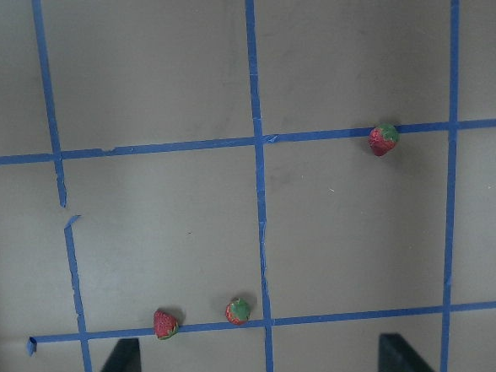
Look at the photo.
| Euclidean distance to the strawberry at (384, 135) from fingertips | 356 mm |
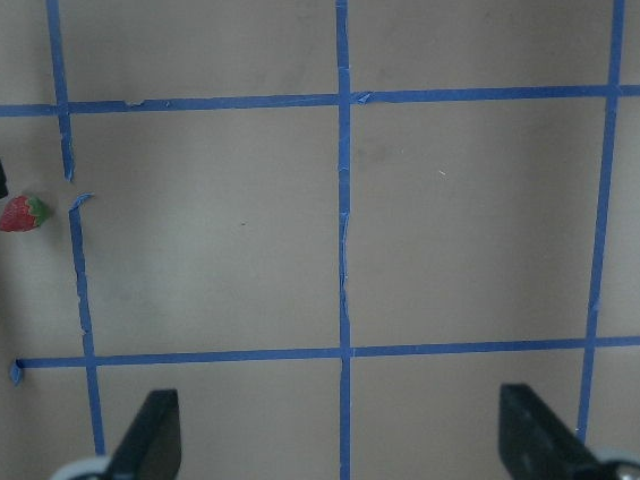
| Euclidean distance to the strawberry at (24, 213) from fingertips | 378 mm |
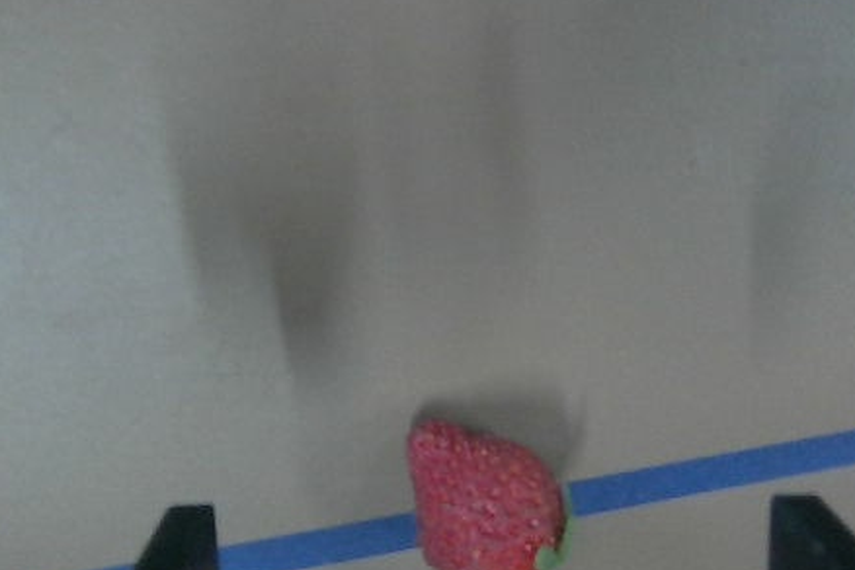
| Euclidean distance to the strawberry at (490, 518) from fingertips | 19 mm |
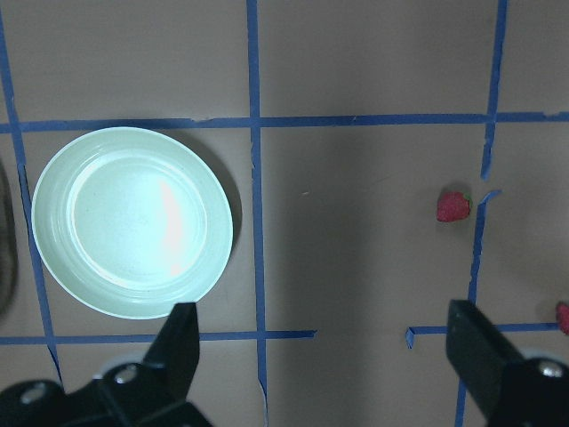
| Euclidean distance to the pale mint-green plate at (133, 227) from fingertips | 332 mm |
